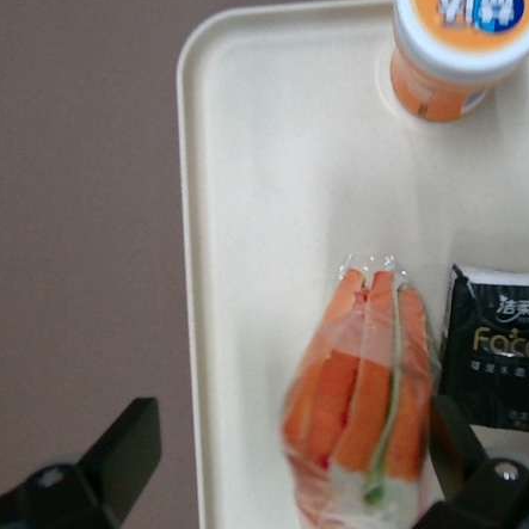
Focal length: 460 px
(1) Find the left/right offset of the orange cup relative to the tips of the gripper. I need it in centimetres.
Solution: The horizontal offset in the image from the tool tip to the orange cup is 5 cm to the right.
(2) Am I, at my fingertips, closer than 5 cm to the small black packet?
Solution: No
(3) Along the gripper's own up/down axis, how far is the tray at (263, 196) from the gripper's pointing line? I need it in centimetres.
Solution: The TCP, moving up or down in the tool frame to center on the tray, needs to go 7 cm up.
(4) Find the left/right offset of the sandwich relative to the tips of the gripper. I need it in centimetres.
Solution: Measured sideways from the fingers, the position of the sandwich is 2 cm to the right.
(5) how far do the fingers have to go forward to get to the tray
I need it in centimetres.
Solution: The forward distance from the fingertips along the tool axis to the tray is 10 cm.
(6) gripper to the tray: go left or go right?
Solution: Relative to my fingers, the tray is on my left.
